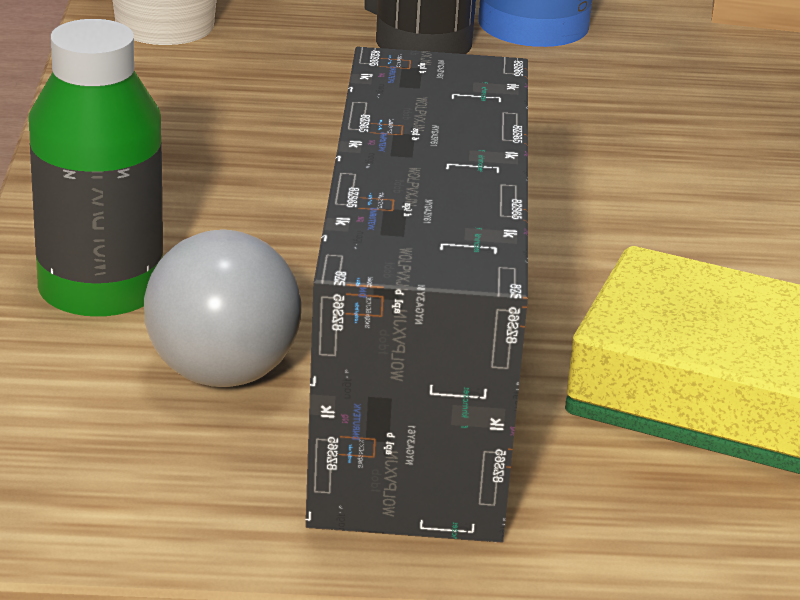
### Distance, the bottle seen at <95, 173> to the ball seen at <222, 308>? (in millimeters) No need to be exact.
Roughly 80 mm.

### What distance is the box seen at <421, 298> from the camera at? (in millimeters) No need to be exact.
About 604 mm.

### what's the gap in depth from pixel <552, 302> to pixel <259, 82>
(in millimeters) No need to be exact.
That's about 154 mm.

### closest to cam between the ball seen at <222, 308> and pixel <309, 254>?
The ball seen at <222, 308> sits closer.

### How far back from the lens is the bottle seen at <95, 173>? (in millimeters) No need to be exact.
Its depth is about 725 mm.

### Please determine whether pixel <587, 270> is closer to the camera than pixel <194, 341>.
no

### How far does pixel <680, 361> lie from the point of view of this shot? (in millimeters) No need to be exact.
Somewhere near 691 mm.

### Distance of pixel <101, 74> from the lens? (in millimeters) No need to be exact.
About 715 mm.

